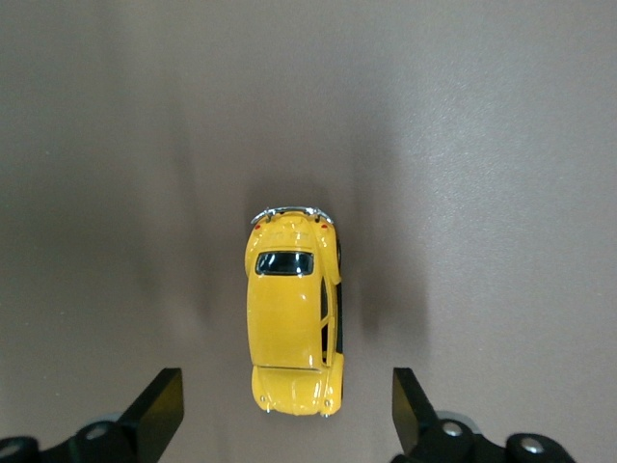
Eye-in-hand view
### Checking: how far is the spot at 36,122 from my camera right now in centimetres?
20.5

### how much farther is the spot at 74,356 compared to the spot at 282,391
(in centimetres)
4.8

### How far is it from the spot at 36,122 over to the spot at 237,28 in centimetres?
12.5

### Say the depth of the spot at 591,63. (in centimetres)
16.0

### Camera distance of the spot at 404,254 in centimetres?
18.8

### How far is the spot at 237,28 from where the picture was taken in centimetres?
18.0

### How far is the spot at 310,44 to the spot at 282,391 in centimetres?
16.7

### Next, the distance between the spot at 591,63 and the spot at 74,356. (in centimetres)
31.3

